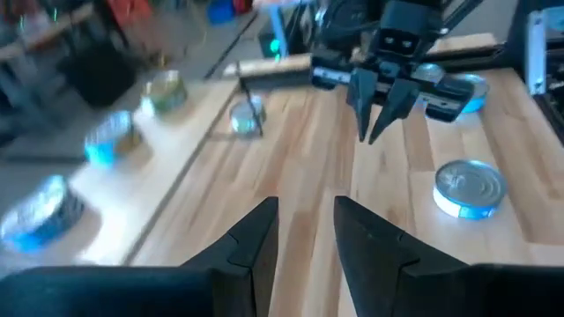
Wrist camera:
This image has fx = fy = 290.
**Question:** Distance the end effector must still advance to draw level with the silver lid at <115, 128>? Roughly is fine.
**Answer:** 343 millimeters

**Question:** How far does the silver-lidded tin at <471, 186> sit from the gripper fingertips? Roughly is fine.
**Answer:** 378 millimeters

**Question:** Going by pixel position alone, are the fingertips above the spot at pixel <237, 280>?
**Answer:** yes

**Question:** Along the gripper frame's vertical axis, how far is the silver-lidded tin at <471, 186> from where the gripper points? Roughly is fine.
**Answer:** down: 112 millimeters

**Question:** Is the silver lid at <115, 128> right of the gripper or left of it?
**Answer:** left

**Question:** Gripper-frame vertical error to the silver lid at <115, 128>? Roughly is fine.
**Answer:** down: 49 millimeters

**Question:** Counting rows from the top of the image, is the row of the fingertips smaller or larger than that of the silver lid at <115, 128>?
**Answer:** larger

